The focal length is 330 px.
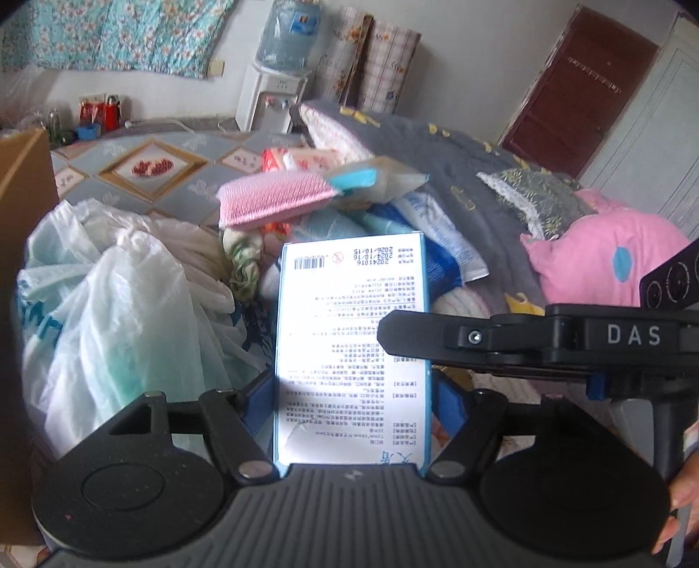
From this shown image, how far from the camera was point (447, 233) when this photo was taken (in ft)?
1.15

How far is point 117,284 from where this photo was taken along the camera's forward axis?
137 mm

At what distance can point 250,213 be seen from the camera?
23.8 centimetres

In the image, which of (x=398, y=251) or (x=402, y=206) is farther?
(x=402, y=206)

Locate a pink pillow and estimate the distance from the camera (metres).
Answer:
(612, 261), 0.367 metres

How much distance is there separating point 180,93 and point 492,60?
6.779 ft

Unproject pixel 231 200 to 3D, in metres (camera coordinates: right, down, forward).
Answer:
(-0.096, -0.079, 0.241)

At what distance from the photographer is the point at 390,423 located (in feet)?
0.40

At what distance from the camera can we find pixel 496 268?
43.2cm

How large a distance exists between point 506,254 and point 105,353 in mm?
508

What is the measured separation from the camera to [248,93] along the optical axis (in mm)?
1350

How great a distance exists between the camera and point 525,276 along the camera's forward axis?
455 millimetres

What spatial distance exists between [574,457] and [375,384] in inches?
3.20

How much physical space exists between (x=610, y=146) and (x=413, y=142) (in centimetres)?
224.3

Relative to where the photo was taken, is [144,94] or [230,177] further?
[144,94]

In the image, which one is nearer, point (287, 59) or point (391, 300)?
point (391, 300)

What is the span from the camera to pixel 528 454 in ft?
0.20

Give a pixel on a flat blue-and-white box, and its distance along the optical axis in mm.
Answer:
(351, 349), 131 mm

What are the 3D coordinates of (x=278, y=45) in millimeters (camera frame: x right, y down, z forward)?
(-340, -1171, 1154)
